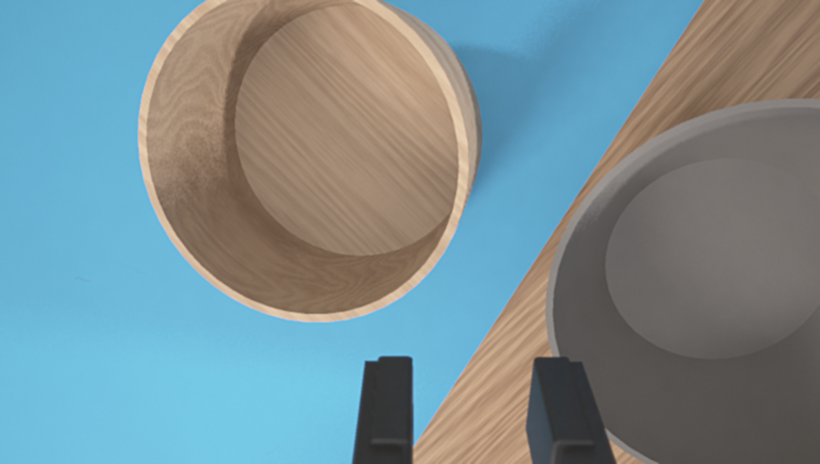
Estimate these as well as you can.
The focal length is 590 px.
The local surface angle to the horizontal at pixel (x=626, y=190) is 60°.
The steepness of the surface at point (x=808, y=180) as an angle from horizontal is 57°.
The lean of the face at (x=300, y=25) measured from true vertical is 90°.
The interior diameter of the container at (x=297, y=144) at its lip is 9.8 centimetres.
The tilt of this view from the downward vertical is 20°.
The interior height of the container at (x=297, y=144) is 5.8 centimetres.
